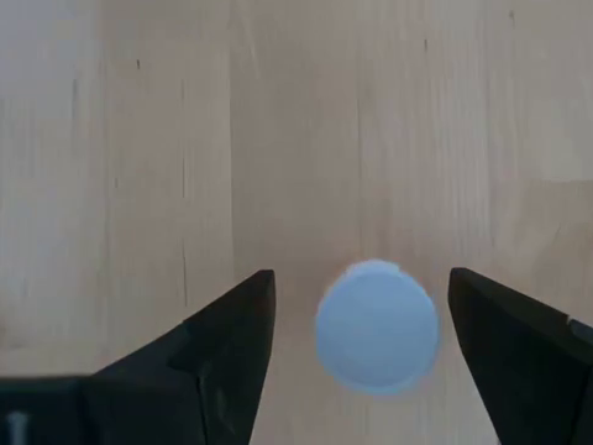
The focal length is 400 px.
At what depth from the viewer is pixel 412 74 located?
0.14 metres

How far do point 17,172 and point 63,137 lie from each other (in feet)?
0.07

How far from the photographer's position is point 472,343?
91 millimetres

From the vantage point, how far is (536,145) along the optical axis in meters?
0.14

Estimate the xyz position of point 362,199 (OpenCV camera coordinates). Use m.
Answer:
(0.024, -0.008, 0.144)

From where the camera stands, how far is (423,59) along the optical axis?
141 millimetres

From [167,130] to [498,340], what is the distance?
0.429ft

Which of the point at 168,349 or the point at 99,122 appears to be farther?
the point at 99,122

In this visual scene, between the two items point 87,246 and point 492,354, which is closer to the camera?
point 492,354

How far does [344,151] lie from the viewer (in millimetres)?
145

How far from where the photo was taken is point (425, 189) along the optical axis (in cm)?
14.0

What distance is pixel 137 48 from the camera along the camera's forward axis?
0.16 metres

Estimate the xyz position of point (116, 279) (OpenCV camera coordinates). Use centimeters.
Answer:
(-6.7, 2.1, 15.6)

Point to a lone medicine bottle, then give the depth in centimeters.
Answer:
[377, 326], 8.1 centimeters

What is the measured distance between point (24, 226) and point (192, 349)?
0.13 meters

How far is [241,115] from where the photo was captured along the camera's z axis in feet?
0.49

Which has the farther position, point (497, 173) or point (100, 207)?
point (100, 207)
